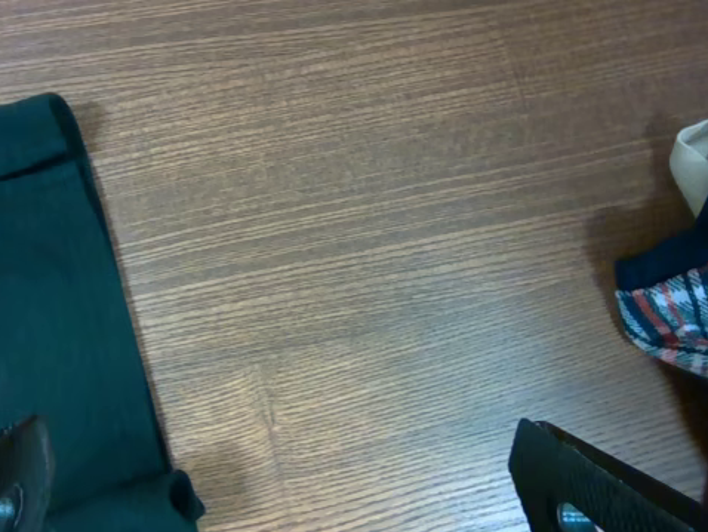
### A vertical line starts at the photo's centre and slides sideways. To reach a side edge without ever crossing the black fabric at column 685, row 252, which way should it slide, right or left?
left

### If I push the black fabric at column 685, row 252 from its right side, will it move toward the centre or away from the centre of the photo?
toward the centre

